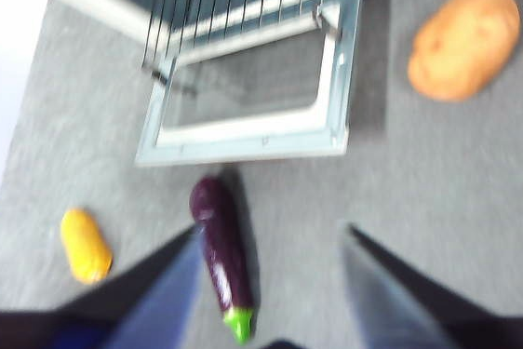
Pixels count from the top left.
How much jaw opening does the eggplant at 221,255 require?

Looks like 40 millimeters.

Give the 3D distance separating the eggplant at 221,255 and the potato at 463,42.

~289 millimeters

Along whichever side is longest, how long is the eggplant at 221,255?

I'd guess 170 millimeters.

